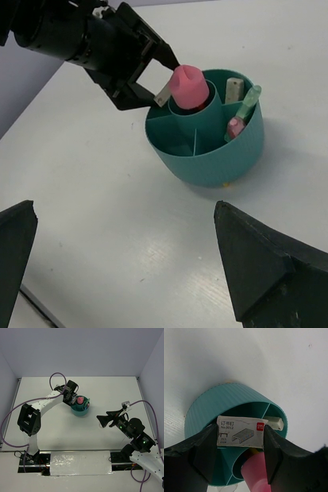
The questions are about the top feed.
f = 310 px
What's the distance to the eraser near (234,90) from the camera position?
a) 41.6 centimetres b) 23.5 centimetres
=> a
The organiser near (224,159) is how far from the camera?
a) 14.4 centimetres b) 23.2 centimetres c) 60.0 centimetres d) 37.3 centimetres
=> d
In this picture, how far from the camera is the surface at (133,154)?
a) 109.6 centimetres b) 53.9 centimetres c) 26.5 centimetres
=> b
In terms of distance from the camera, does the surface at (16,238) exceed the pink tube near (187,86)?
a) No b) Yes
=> a
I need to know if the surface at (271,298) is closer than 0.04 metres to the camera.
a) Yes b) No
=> b
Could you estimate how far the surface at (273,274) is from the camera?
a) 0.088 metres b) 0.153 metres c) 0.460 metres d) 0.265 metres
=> a
